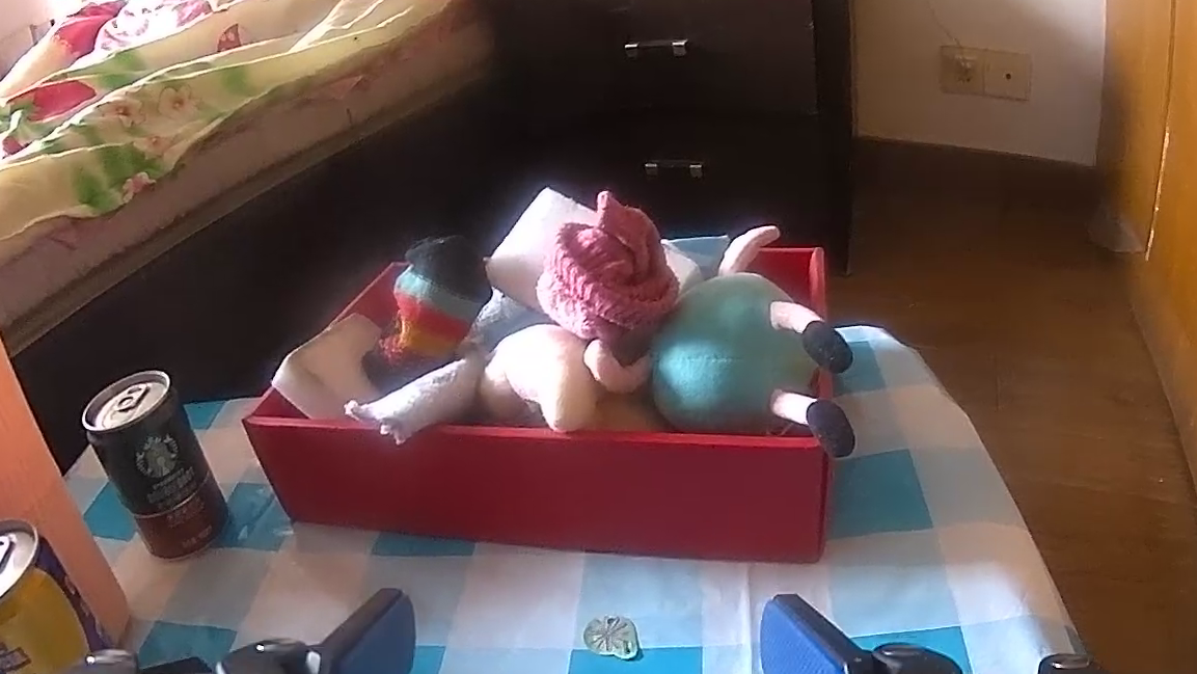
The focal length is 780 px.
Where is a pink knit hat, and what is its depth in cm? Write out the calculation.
Pixel: (606, 273)
Opposite edges: (554, 238), (671, 312)
Apparent size = √((671 - 554)² + (312 - 238)²) = 138 px
Actual size ≈ 5.4 cm
Distance = focal length × actual size / apparent size = 780 × 5.4 / 138 = 30.5 cm
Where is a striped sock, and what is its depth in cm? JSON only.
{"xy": [430, 309], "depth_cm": 35.3}
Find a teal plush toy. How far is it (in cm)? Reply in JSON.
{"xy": [726, 356], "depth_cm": 29.3}
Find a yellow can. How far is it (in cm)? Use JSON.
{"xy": [15, 611], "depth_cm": 20.8}
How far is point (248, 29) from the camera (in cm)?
87.5
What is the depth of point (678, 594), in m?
0.32
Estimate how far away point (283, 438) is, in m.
0.35
